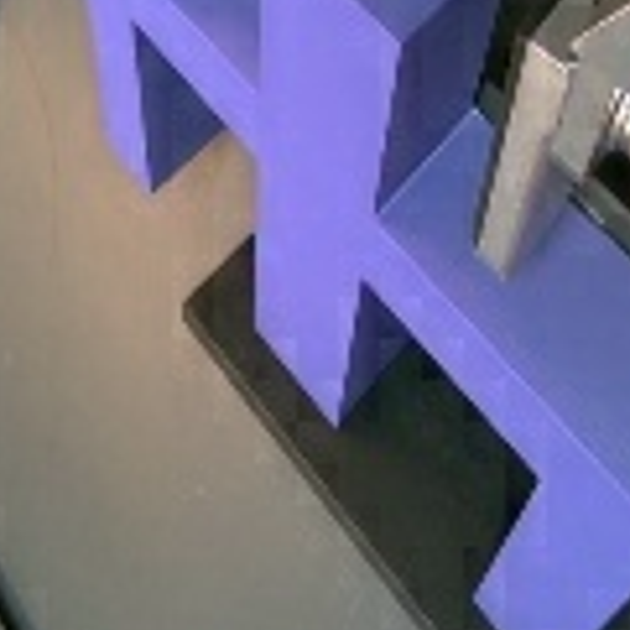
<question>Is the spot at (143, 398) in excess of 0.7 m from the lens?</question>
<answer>nope</answer>
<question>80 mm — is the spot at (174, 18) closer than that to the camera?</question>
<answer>nope</answer>
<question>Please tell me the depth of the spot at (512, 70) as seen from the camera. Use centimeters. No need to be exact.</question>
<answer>About 12 cm from the camera.</answer>
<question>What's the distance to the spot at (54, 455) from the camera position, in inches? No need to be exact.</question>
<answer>12 in or so.</answer>
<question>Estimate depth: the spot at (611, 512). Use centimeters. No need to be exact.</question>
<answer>Roughly 14 cm from the viewpoint.</answer>
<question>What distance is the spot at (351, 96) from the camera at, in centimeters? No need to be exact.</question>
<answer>About 14 cm from the camera.</answer>
